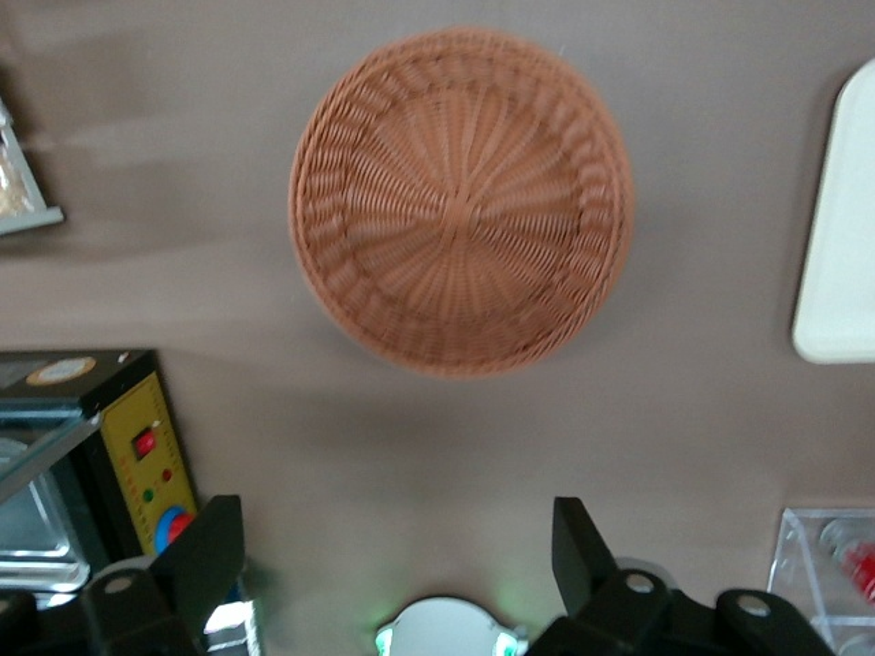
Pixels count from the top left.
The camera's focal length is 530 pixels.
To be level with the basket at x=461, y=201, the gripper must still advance 13.7 inches.
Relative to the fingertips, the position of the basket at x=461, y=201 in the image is higher.
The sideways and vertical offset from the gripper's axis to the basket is 1.3 inches right and 4.7 inches up.
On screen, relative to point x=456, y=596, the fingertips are higher.
